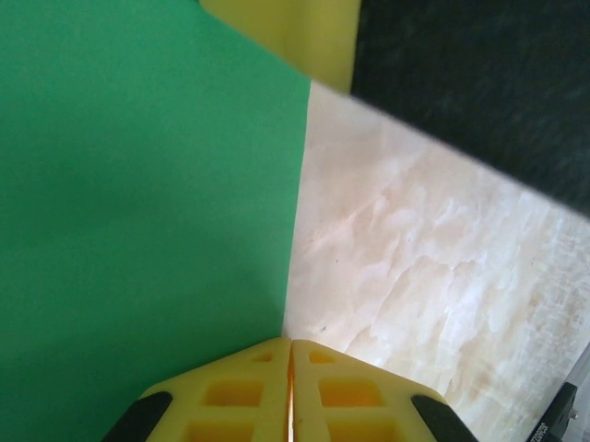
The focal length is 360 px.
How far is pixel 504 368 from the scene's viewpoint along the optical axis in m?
0.223

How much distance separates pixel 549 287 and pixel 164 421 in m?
0.273

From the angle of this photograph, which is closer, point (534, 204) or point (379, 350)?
point (379, 350)

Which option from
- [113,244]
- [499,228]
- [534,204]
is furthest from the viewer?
[534,204]

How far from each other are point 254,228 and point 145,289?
2.5cm

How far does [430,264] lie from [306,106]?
8.1cm

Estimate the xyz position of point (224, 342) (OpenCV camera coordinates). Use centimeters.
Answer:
(-1.4, 2.6, 8.0)

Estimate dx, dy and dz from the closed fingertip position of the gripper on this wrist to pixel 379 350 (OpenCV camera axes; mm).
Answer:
(30, 9, 29)

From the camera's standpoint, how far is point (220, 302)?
3.04 inches

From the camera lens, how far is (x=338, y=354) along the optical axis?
0.081 meters

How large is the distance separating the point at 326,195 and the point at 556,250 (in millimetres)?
218

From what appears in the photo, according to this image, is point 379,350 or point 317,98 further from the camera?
point 379,350

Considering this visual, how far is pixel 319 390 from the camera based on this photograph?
2.68 inches

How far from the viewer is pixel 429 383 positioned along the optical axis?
0.155 meters

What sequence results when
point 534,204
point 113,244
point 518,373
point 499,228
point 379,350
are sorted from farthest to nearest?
point 518,373 → point 534,204 → point 499,228 → point 379,350 → point 113,244

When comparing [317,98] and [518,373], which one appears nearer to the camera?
[317,98]

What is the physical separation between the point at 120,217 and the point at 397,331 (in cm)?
10.2

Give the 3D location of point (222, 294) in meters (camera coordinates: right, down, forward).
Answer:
(-0.014, 0.015, 0.077)

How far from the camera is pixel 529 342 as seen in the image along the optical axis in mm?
245

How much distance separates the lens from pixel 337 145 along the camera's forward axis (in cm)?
8.7

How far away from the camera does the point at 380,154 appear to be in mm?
98

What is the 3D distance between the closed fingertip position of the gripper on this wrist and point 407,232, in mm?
54

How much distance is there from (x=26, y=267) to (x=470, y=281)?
0.158 metres

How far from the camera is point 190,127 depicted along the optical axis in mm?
64

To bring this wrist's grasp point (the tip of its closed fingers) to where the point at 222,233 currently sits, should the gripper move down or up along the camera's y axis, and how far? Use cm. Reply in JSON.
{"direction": "up", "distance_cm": 3.2}

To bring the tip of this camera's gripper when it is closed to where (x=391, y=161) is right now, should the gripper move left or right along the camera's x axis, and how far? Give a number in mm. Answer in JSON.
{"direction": "right", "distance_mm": 28}

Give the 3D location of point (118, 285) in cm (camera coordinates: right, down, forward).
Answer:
(-3.0, 1.1, 6.3)
